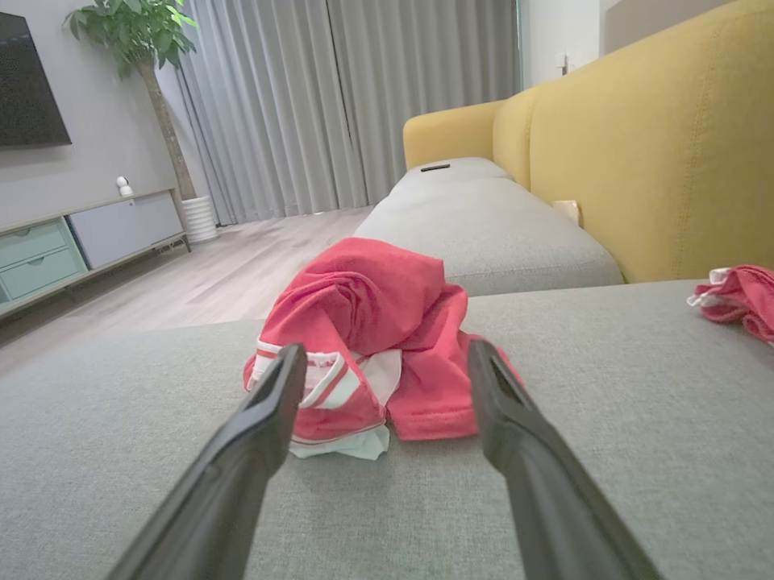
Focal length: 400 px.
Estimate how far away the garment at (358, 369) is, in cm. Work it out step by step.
Actual size ~ 14.9 cm
Opposite edges: (355, 238), (361, 456)
Size in the image = sqrt((361 - 355)**2 + (456 - 238)**2) = 218 px
Depth = focal length * actual size / size in the image = 400 * 14.9 / 218 = 27.3 cm
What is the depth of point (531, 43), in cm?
267.5
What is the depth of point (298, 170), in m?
3.874
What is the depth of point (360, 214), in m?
3.468
